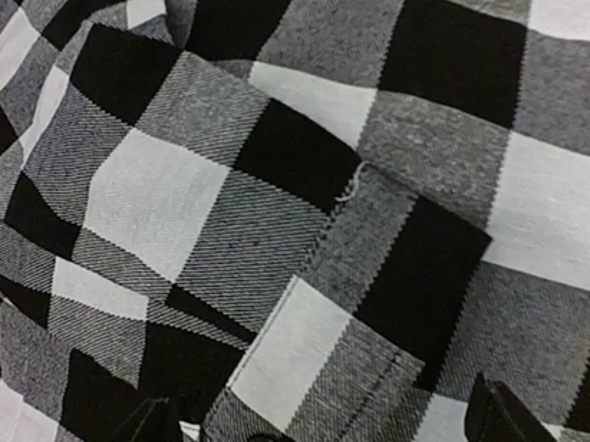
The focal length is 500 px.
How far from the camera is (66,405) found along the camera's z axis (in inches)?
6.74

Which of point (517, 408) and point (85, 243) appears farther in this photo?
point (85, 243)

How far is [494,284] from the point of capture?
0.131 metres

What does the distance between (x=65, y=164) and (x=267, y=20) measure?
0.083 metres

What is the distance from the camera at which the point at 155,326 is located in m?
0.147

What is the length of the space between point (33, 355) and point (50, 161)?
8.1 centimetres

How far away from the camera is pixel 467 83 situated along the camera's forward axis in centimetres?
13.1

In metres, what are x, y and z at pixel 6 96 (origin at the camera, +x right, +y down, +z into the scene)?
(-0.133, -0.054, 0.196)

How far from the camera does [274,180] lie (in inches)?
5.27

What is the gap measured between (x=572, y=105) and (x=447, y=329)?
0.240ft

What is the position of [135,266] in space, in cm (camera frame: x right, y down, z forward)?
(-4.9, 1.4, 14.7)

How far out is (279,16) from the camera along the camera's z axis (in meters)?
0.152

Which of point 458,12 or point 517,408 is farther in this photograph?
point 458,12

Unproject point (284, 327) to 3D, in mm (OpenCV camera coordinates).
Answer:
(-3, 29, 133)

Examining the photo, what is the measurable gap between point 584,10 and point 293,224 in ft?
0.382

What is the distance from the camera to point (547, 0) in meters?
0.136

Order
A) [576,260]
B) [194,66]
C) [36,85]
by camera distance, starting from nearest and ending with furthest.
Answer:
[576,260] → [194,66] → [36,85]

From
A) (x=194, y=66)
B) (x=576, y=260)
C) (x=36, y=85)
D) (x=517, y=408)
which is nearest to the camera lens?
(x=517, y=408)

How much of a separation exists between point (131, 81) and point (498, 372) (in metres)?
0.141

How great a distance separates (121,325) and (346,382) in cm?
7.3

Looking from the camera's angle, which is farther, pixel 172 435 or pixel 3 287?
pixel 3 287

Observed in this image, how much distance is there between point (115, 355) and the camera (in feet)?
0.497

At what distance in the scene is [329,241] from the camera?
0.131 meters
